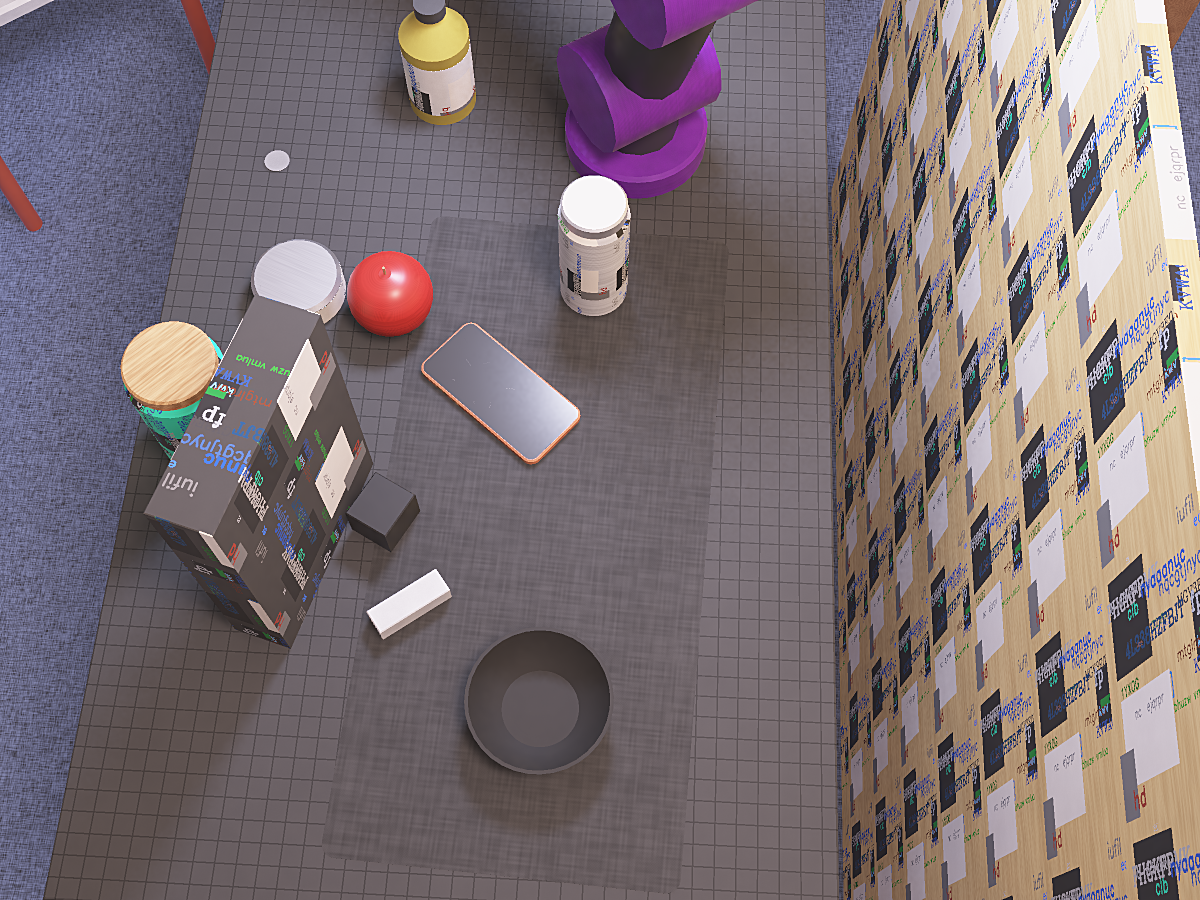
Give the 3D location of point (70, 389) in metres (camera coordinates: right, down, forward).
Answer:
(-0.841, -0.096, 2.251)

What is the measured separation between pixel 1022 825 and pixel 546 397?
549 mm

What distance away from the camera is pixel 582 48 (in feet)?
4.22

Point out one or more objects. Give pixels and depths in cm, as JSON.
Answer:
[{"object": "coin", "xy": [277, 161], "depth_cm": 141.9}]

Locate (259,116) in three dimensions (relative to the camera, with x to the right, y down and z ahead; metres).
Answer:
(-0.347, -0.340, 1.444)

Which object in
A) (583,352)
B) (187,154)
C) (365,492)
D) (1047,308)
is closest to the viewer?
(1047,308)

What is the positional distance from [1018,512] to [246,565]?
630 millimetres

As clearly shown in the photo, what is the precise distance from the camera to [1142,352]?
0.92 metres

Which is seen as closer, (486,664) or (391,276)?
(486,664)

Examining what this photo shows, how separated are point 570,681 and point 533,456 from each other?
21.0cm

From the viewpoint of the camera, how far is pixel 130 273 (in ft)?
7.67

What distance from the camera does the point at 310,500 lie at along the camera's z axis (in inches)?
45.10

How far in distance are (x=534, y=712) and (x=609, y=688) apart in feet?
0.24

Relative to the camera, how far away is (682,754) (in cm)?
118.4

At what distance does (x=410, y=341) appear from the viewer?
4.396 feet

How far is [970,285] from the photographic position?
55.01 inches

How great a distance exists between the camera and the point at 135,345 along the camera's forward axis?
1.17 meters

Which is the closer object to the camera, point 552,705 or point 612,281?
point 552,705
